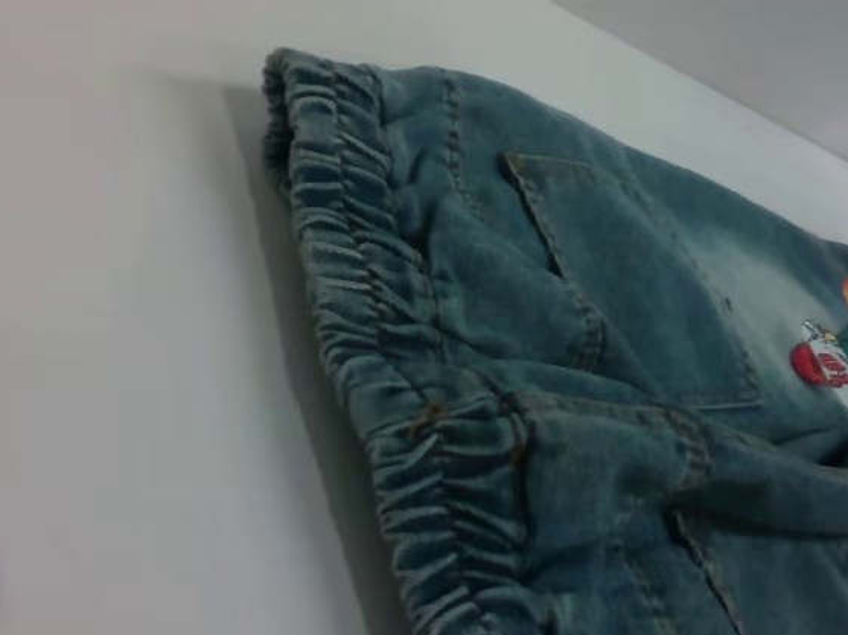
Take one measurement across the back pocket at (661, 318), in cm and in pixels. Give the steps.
Physical span ≈ 13.0 cm
Edge pixels: (556, 160), (719, 405)
Span in pixels = √((719 - 556)² + (405 - 160)²) = 294 px
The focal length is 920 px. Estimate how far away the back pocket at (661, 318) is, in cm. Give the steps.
Distance from the camera = focal length · physical span / span in pixels = 920 · 13.0 / 294 = 40.7 cm
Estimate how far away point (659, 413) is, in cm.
32.1
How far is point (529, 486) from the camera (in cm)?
27.0
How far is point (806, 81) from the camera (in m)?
0.643
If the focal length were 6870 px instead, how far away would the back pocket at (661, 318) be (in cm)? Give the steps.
Distance from the camera = focal length · physical span / span in pixels = 6870 · 13.0 / 294 = 303.8 cm
